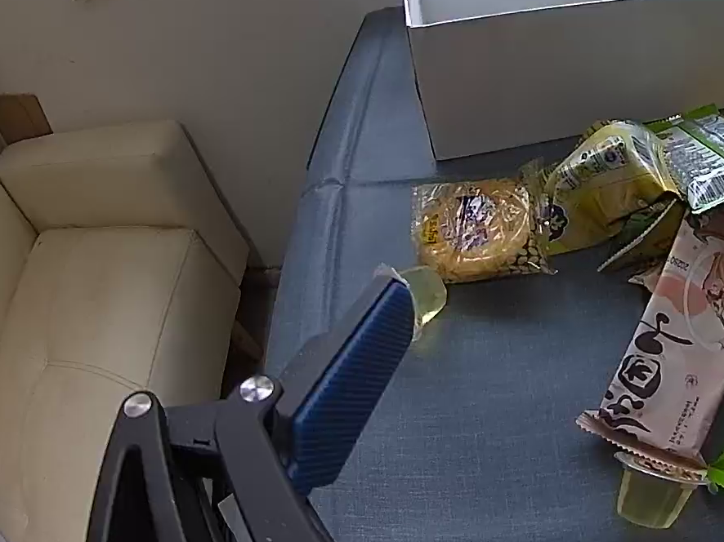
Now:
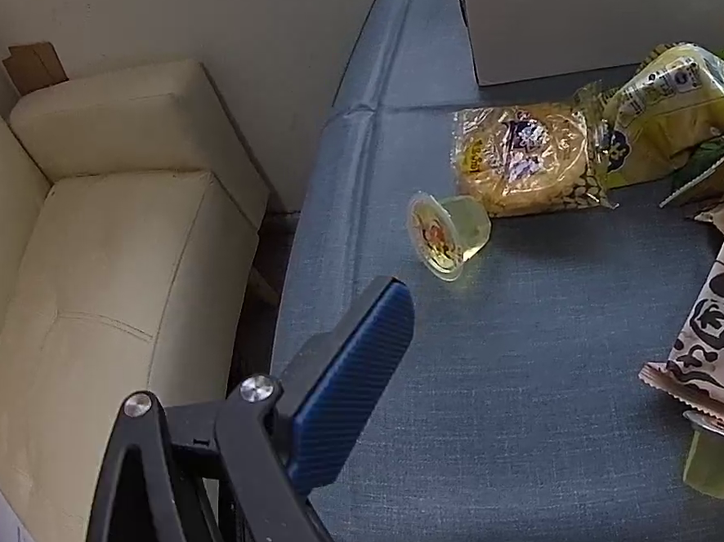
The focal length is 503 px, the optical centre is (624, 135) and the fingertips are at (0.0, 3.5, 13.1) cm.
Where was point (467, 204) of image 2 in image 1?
[424, 274]
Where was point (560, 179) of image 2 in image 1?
[505, 249]
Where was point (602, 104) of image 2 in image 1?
[544, 179]
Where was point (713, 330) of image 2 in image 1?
[640, 381]
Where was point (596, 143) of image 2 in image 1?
[538, 215]
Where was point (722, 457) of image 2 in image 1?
[650, 493]
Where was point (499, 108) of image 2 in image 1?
[453, 184]
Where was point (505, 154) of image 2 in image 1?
[458, 227]
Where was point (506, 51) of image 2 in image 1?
[459, 128]
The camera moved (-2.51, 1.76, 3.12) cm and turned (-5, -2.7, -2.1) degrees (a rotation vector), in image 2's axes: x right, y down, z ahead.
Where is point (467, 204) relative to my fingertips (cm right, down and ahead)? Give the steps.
Same point in image 1: (424, 274)
Lens distortion: too large to triangulate
Depth ≈ 25.7 cm
Right of the camera ≈ -8.4 cm
Down from the camera ≈ 3.7 cm
Offset = (right, down, depth) - fingertips = (-8.4, 3.7, 25.7) - (0.0, 3.5, 13.1) = (-8.4, 0.2, 12.6) cm
If I closed now, would that point be between the fingertips? no
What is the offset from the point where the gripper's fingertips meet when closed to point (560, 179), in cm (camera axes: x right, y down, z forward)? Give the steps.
Same point in image 1: (505, 249)
Lens distortion: too large to triangulate
Depth ≈ 26.6 cm
Right of the camera = (x - centre x) · depth / focal length = (560 - 624) · 26.6 / 503 = -3.4 cm
Down from the camera = (y - centre y) · depth / focal length = (179 - 135) · 26.6 / 503 = 2.3 cm
Offset = (right, down, depth) - fingertips = (-3.4, 2.3, 26.6) - (0.0, 3.5, 13.1) = (-3.4, -1.2, 13.5) cm
If I closed now, would that point be between the fingertips? no
